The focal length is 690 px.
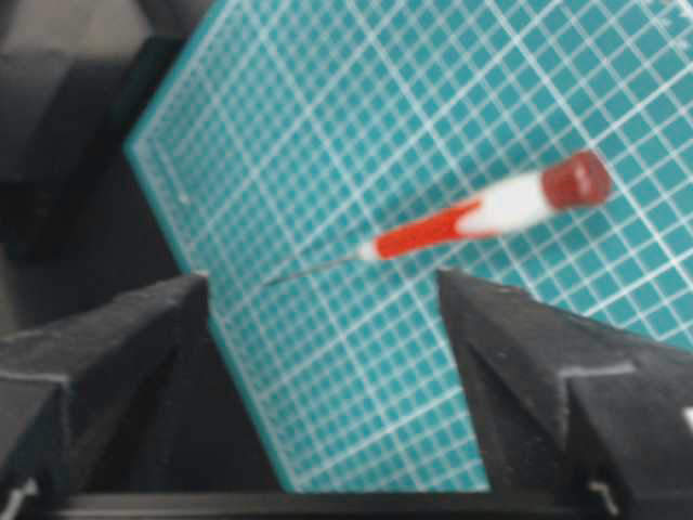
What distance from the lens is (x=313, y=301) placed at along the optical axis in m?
0.36

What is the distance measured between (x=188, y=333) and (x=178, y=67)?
1.007 feet

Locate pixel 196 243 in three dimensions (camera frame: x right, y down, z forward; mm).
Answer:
(-84, -8, 419)

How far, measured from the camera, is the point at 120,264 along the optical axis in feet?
1.58

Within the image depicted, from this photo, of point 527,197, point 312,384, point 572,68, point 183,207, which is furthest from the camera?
point 183,207

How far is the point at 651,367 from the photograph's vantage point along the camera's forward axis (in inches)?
3.36

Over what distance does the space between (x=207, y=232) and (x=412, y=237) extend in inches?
7.01

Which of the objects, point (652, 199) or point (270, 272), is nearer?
point (652, 199)

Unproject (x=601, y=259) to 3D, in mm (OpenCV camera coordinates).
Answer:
(99, 1, 256)

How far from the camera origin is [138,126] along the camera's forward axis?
0.45 meters

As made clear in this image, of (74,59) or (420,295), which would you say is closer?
(420,295)

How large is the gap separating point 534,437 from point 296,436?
27.4 cm

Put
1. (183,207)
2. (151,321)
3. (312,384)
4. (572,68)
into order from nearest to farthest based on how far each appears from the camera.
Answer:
(151,321) → (572,68) → (312,384) → (183,207)

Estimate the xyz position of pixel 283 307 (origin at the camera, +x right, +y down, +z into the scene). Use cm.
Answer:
(-2.8, 2.8, 37.4)

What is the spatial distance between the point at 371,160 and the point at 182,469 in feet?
0.83

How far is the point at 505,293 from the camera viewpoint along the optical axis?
0.13 metres

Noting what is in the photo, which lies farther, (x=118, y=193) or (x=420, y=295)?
(x=118, y=193)

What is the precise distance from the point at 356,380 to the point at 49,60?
1.169 ft

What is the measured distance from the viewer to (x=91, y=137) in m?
0.45

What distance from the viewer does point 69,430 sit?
0.08m

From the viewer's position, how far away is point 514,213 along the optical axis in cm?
22.8

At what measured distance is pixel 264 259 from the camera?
38.0 cm

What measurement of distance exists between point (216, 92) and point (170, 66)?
0.168ft
